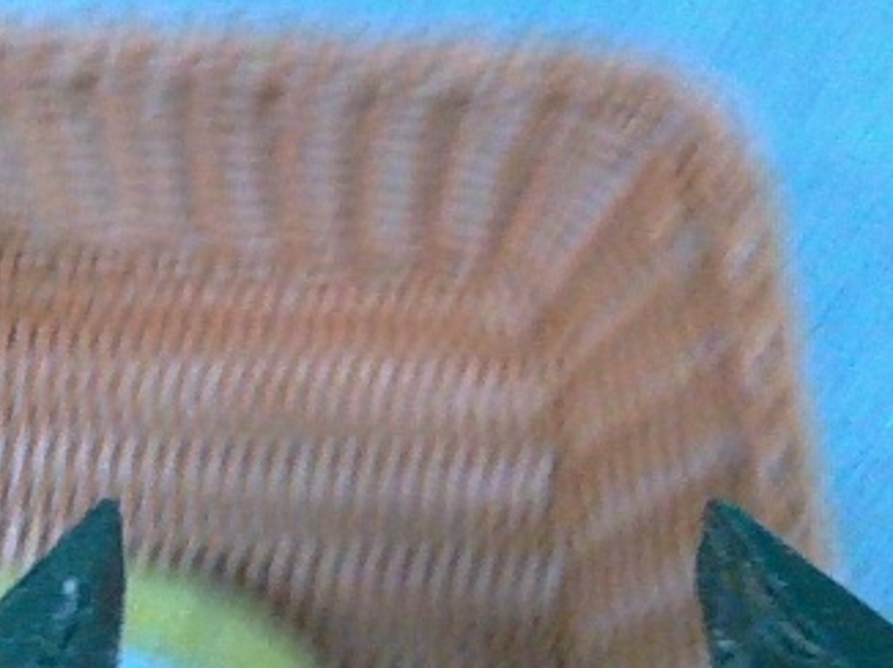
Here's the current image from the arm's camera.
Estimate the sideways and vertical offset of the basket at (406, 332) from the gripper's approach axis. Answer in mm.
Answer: right by 18 millimetres; down by 81 millimetres
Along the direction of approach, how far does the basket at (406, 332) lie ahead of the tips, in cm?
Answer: approx. 16.0 centimetres
